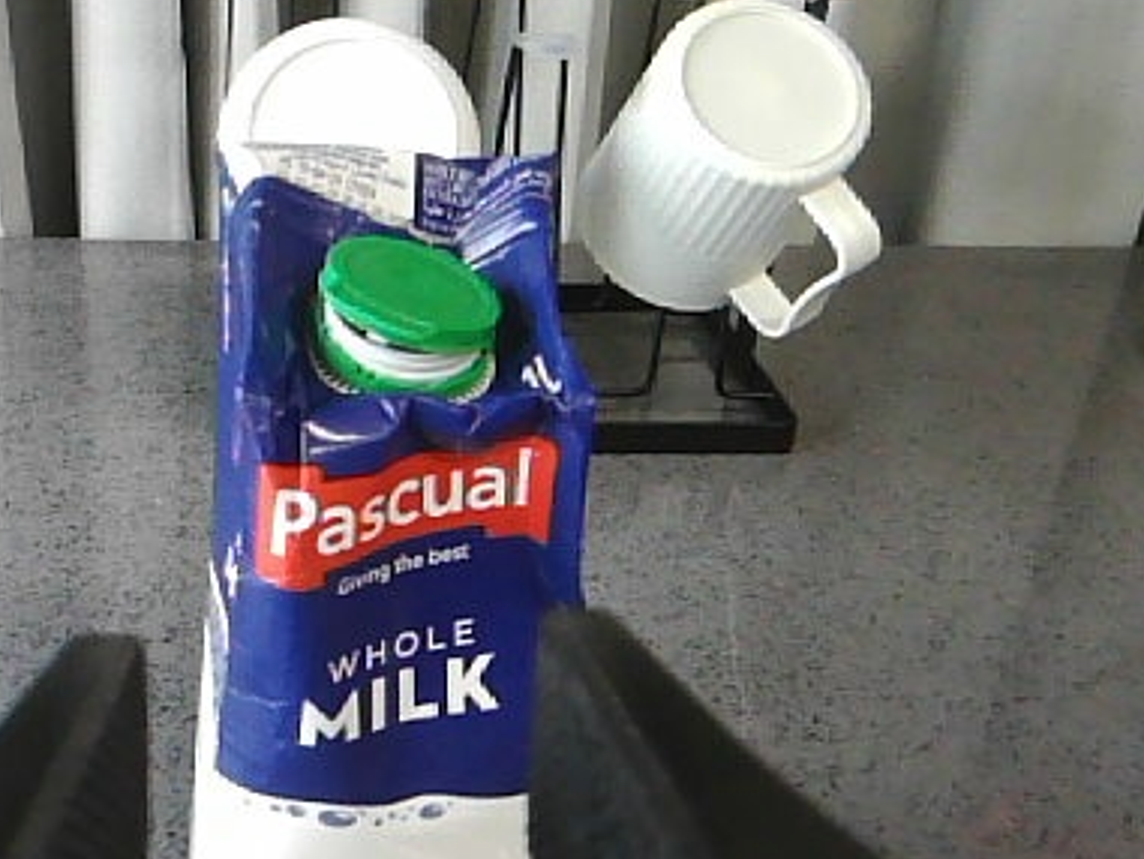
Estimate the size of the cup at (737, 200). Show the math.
Physical span ≈ 11.6 cm
Opposite edges: (671, 307), (839, 36)
Span in pixels = √((839 - 671)² + (307 - 36)²) = 319 px
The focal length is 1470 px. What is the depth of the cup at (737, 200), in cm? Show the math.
Depth = focal length × physical span / span in pixels = 1470 × 11.6 / 319 = 53.5 cm
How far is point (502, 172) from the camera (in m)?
0.273
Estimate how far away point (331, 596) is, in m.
0.229
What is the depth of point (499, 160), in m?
0.276
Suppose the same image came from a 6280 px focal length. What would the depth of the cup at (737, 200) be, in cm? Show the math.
Depth = focal length × physical span / span in pixels = 6280 × 11.6 / 319 = 228.4 cm
